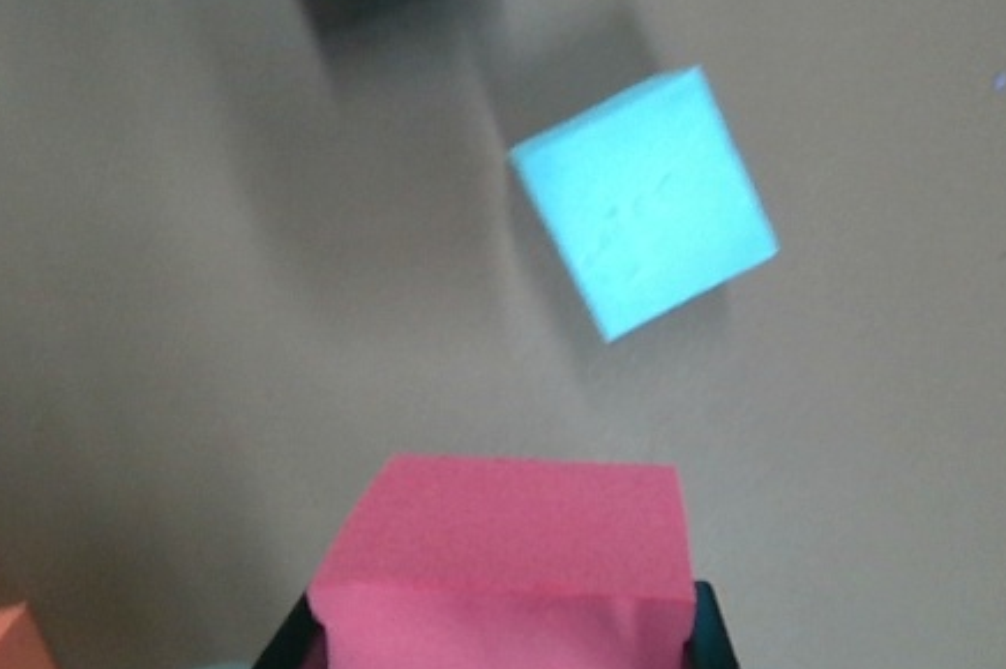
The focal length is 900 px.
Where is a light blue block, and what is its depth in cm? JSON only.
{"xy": [640, 188], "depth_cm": 26.3}
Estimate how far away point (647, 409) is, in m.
0.34
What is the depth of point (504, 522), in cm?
15.8
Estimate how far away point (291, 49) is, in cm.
29.7
